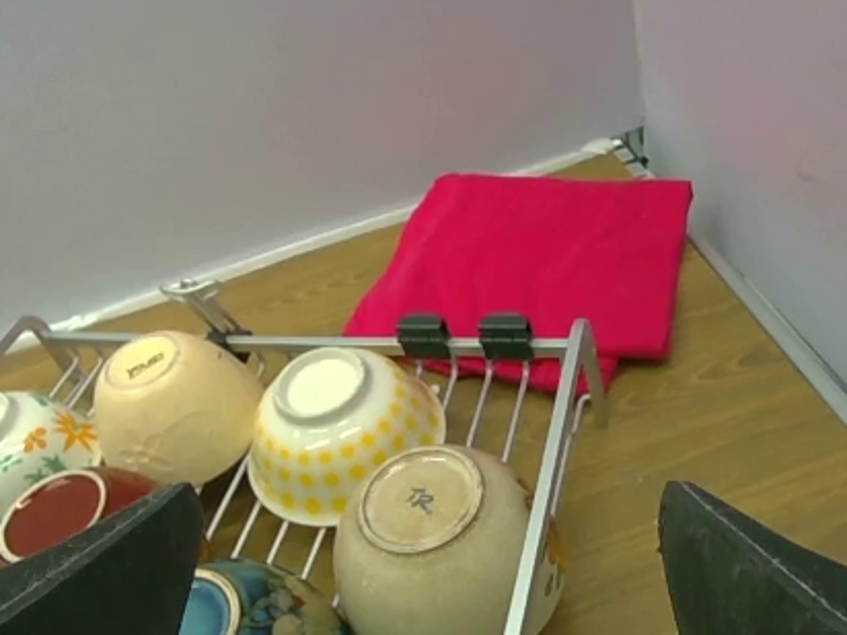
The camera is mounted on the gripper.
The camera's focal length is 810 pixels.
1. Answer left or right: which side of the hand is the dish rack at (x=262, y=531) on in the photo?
left
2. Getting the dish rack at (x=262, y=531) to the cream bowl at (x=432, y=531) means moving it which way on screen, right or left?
right
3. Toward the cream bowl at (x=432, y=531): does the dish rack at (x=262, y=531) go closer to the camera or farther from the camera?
closer
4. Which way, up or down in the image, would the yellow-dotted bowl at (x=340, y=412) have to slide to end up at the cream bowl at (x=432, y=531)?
down
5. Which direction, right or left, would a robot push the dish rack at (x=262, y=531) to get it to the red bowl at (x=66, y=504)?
left
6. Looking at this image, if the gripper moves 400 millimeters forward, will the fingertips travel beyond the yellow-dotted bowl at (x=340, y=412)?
yes
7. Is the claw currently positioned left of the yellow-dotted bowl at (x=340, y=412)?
no
